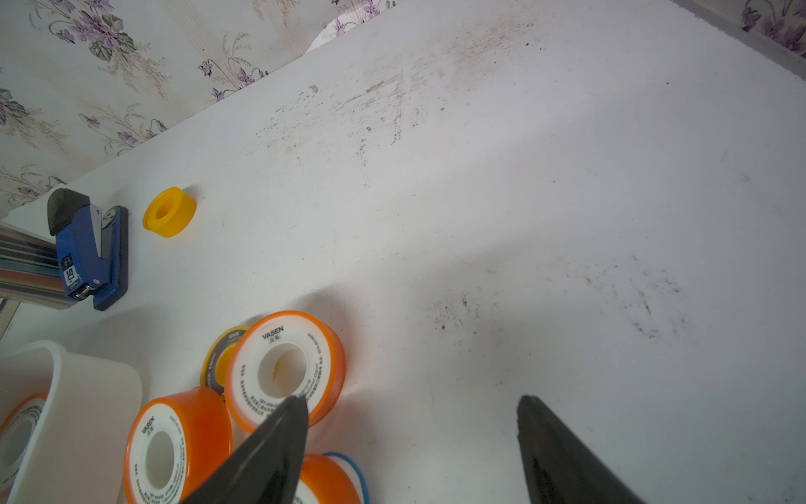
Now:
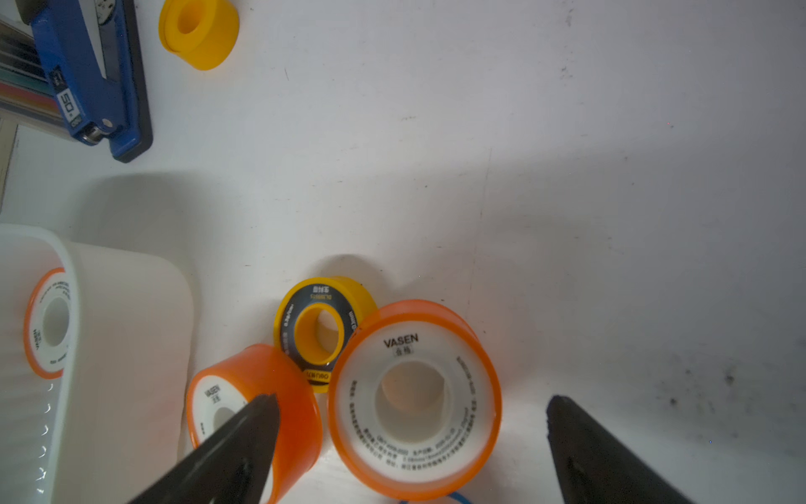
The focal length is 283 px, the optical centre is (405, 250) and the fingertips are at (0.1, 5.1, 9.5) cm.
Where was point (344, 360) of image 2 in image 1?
[236, 353]
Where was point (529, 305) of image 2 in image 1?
[363, 304]
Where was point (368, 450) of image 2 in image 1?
[253, 411]
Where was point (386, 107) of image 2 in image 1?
[280, 225]
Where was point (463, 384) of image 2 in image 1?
[313, 349]
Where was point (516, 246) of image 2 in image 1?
[353, 274]
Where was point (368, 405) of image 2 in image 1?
[253, 380]
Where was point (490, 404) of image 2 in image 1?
[329, 356]
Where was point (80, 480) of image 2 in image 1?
out of view
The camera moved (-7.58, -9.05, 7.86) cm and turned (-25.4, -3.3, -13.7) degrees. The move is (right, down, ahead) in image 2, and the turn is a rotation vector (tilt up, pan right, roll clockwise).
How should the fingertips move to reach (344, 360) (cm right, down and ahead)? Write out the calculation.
Match in image 1: (236, 353)
Lens distortion: small
Corrected for the turn = (236, 353) rotated by (25.4, 3.3, 13.7) degrees = (258, 185)
Parallax in y = 185 - 360 = -175 px
Pixels from centre = 185 - 250 = -65 px
Depth = (focal length * move down - pixels from centre * move ahead) / parallax = (283 * (-9.05) - (-65) * 7.86) / (-175) = (-2561.15 - (-510.9)) / (-175) = -2050.25 / (-175) = 11.7 cm
Right of the camera: about -2.5 cm
Down from the camera: about 4.2 cm
Offset = (right, down, depth) - fingertips = (-2.5, 4.2, 11.7) - (0.1, 5.1, 9.5) = (-2.6, -0.9, 2.2) cm
If I closed now, would that point be between the fingertips? no
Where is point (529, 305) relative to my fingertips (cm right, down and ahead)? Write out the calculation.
Match in image 1: (363, 304)
Lens distortion: small
Corrected for the turn = (363, 304) rotated by (25.4, 3.3, 13.7) degrees = (383, 168)
Parallax in x = 383 - 529 = -146 px
Pixels from centre = 383 - 405 = -22 px
Depth = (focal length * move right - pixels from centre * move ahead) / parallax = (283 * (-7.58) - (-22) * 7.86) / (-146) = (-2145.14 - (-172.92)) / (-146) = -1972.22 / (-146) = 13.5 cm
Right of the camera = (x - centre x) * depth / focal length = (529 - 405) * 13.5 / 283 = 5.9 cm
Down from the camera = (y - centre y) * depth / focal length = (305 - 250) * 13.5 / 283 = 2.6 cm
Offset = (right, down, depth) - fingertips = (5.9, 2.6, 13.5) - (0.1, 5.1, 9.5) = (5.8, -2.5, 4.0) cm
If I closed now, would that point be between the fingertips? no
